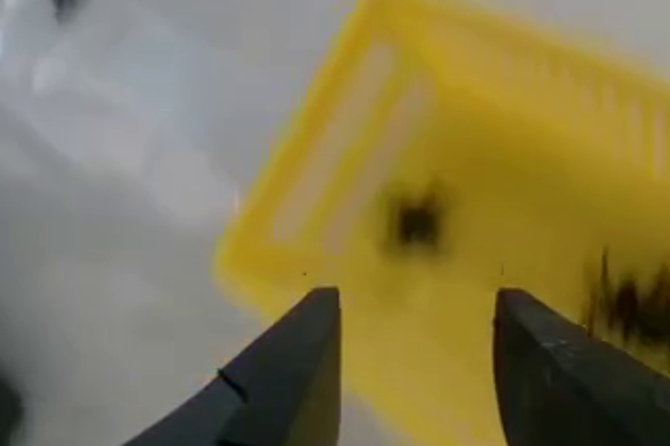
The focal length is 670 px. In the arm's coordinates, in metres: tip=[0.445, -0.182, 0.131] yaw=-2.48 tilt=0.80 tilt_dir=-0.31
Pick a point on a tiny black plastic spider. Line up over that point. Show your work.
Tiny black plastic spider: pixel (652, 319)
Where the gripper would land: (601, 364)
Gap right in the image ≈ 0.018 m
Gap up in the image ≈ 0.013 m
Image right, in the arm's axes = (cos(yaw), sin(yaw)) = (cos(-2.48), sin(-2.48)) = (-0.789, -0.614)
Image up, in the arm's axes = (-sin(yaw), cos(yaw)) = (0.614, -0.789)
Move = gap right × image right + gap up × image up = 0.018 × (-0.789, -0.614) + 0.013 × (0.614, -0.789) = (-0.006, -0.021) m
Target = tip + move = (0.445, -0.182) + (-0.006, -0.021) = (0.439, -0.203) m
Distance to move = √((-0.006)² + (-0.021)²) = 0.022 m
Lined up already (within 0.02 m)? 0.022 ≥ 0.02, so no
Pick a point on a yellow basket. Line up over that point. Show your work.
Yellow basket: pixel (580, 163)
Where the gripper would land: (601, 364)
Gap right in the image ≈ 0.001 m
Gap up in the image ≈ 0.066 m
Image right, in the arm's axes = (cos(yaw), sin(yaw)) = (cos(-2.48), sin(-2.48)) = (-0.789, -0.614)
Image up, in the arm's axes = (-sin(yaw), cos(yaw)) = (0.614, -0.789)
Move = gap right × image right + gap up × image up = 0.001 × (-0.789, -0.614) + 0.066 × (0.614, -0.789) = (0.040, -0.053) m
Target = tip + move = (0.445, -0.182) + (0.040, -0.053) = (0.485, -0.235) m
Distance to move = √(0.040² + (-0.053)²) = 0.066 m
Lined up already (within 0.02 m)? 0.066 ≥ 0.02, so no
